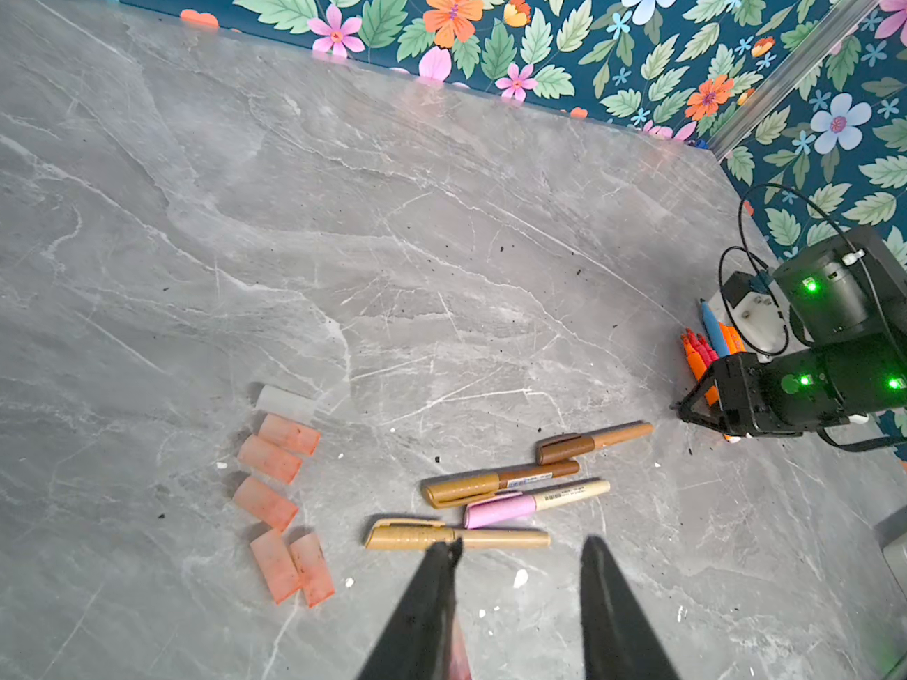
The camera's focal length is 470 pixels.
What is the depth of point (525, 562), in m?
0.35
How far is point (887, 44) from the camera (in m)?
0.71
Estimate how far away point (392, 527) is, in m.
0.31
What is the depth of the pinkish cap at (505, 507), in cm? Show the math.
Physical size ≈ 5.6 cm
Opposite edges: (465, 517), (535, 500)
Apparent size = √((535 − 465)² + (517 − 500)²) = 72 px
Depth = focal length × physical size / apparent size = 470 × 5.6 / 72 = 36.6 cm
